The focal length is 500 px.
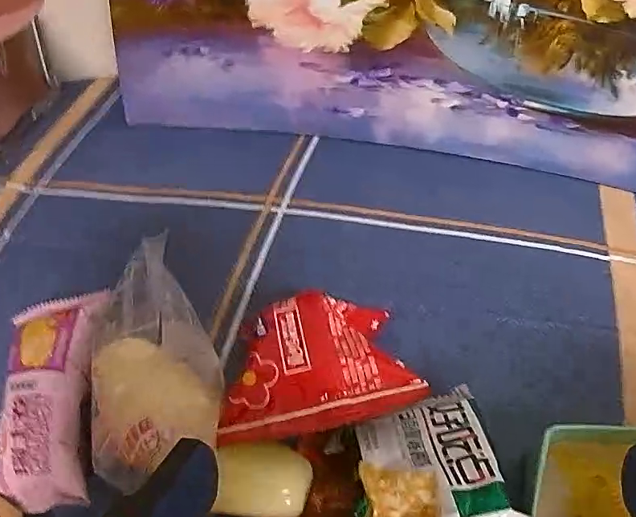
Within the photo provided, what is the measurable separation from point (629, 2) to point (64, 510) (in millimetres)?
383

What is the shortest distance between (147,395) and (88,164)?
0.806ft

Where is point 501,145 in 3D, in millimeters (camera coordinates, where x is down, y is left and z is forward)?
(-73, -112, 288)

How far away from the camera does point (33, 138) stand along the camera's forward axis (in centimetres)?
37.5

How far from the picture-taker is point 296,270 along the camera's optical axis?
0.255 meters

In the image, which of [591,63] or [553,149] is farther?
[553,149]

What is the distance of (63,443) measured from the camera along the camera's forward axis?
0.174 m

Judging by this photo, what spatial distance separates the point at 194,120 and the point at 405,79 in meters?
0.154

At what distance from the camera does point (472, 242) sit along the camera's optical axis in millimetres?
257

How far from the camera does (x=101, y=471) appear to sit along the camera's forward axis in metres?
0.165

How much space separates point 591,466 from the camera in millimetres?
147

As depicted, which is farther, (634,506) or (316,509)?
(316,509)

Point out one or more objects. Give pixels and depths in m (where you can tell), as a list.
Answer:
- clear bag (148, 370)
- pale yellow bar (262, 478): 0.158 m
- pink packet (40, 411): 0.179 m
- red bag (322, 370): 0.166 m
- white-green packet (442, 474): 0.146 m

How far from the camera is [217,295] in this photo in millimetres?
250

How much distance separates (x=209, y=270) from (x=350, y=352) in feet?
0.387

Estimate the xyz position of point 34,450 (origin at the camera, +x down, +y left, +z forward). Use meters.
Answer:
(0.074, 0.123, 0.170)

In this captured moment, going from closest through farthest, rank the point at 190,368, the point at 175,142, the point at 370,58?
1. the point at 190,368
2. the point at 370,58
3. the point at 175,142

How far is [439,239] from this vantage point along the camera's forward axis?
26.0 cm
